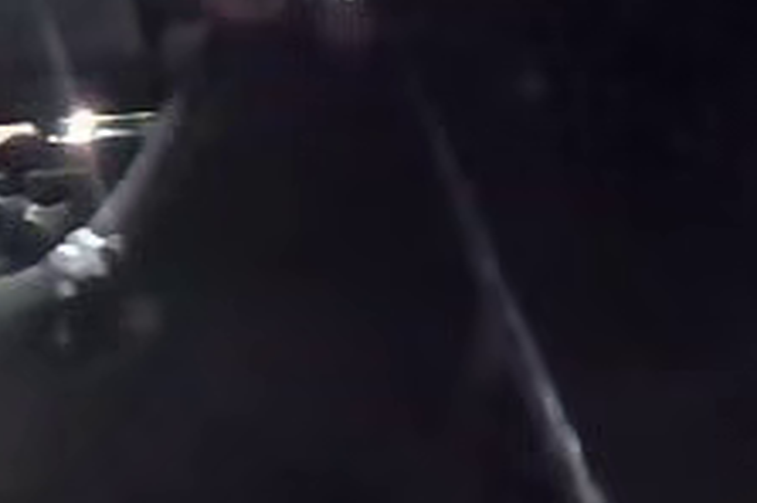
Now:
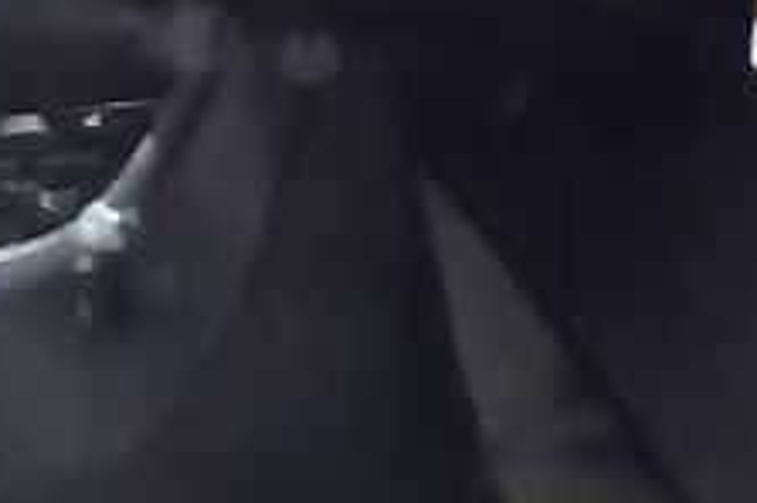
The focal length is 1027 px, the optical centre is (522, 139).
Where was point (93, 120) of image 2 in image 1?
moved
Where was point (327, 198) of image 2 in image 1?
moved
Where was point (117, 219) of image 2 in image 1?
moved
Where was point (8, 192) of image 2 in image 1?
on the gripper
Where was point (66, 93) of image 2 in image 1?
moved
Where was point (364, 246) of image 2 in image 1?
moved
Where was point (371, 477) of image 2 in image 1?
moved
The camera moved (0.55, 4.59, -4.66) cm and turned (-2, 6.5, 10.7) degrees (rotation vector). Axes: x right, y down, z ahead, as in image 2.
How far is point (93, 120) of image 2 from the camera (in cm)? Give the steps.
In image 1: it moved, so can't triangulate
Depth by eye ~ 6.4 cm
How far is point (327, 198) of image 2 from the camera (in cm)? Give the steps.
In image 1: it moved, so can't triangulate
Depth by eye ~ 6.0 cm
